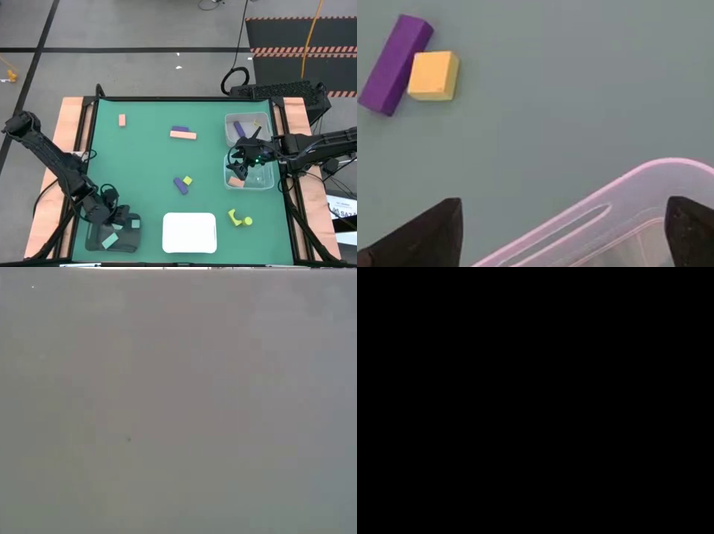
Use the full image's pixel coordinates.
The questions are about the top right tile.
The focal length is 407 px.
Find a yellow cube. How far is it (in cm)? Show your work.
Pixel: (432, 76)
Edges: (430, 101), (435, 52)
Apparent size = sqrt((435 - 430)^2 + (101 - 52)^2) = 49 px
Real size: about 3.5 cm
Distance from the camera = focal length * real size / apparent size = 407 * 3.5 / 49 = 29.1 cm
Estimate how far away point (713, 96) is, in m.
0.232
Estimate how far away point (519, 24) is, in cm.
29.0
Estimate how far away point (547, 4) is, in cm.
28.7
